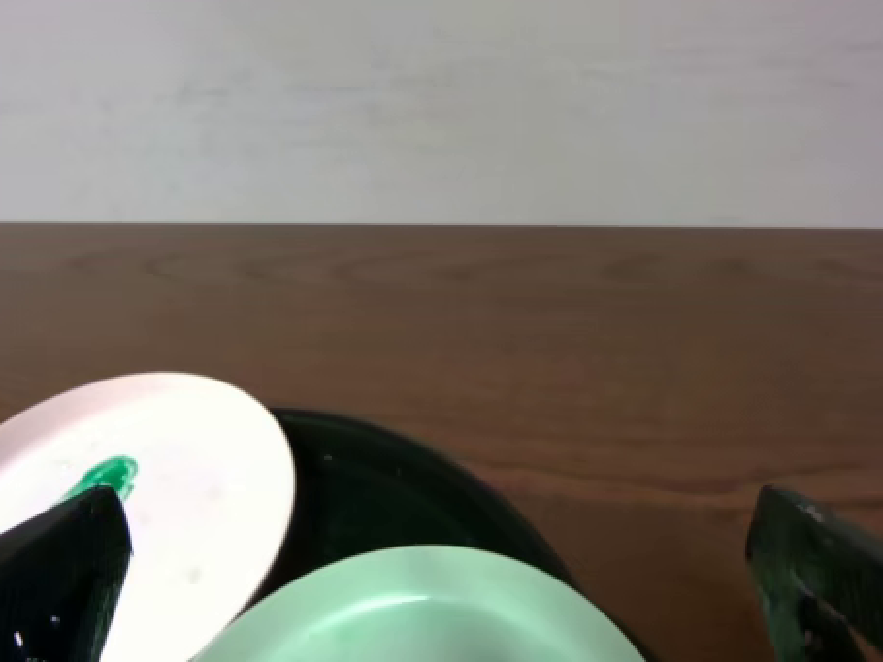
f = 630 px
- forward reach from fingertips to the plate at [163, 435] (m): 0.21
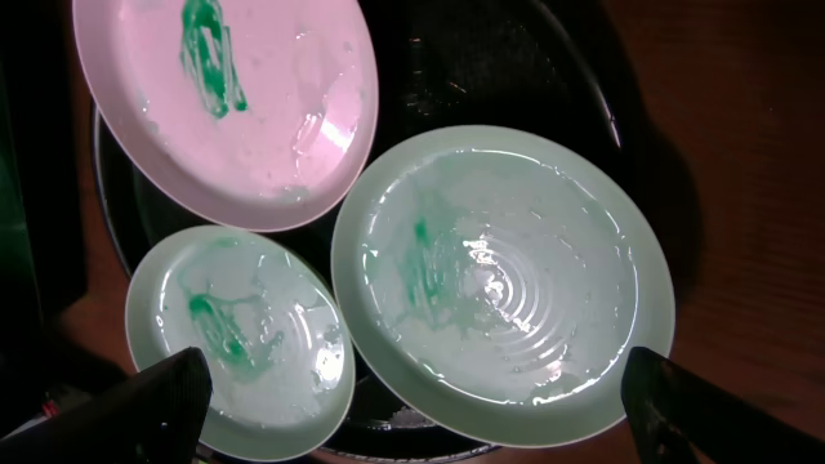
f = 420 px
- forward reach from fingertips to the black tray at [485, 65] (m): 0.16
